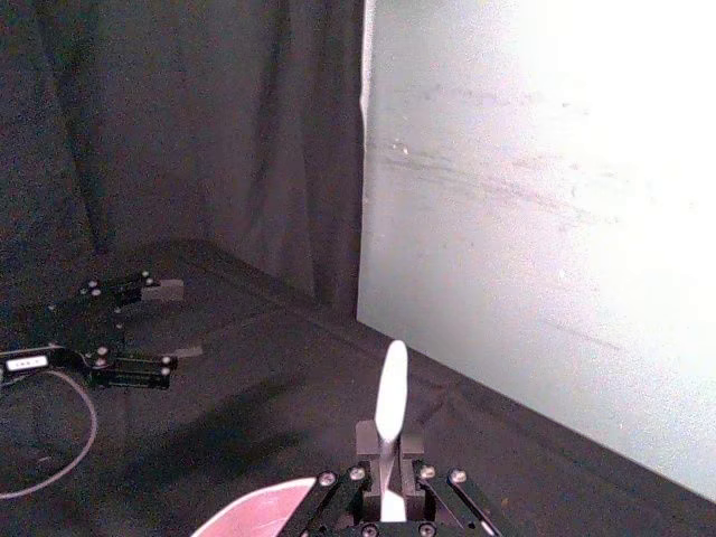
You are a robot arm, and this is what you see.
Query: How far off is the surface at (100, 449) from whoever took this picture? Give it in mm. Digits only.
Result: 362
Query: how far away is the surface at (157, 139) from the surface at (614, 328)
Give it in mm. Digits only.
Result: 778
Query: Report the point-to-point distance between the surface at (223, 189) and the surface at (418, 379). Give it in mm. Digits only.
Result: 535
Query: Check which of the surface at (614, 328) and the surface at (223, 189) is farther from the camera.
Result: surface at (223, 189)
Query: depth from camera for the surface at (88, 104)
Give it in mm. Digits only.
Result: 646
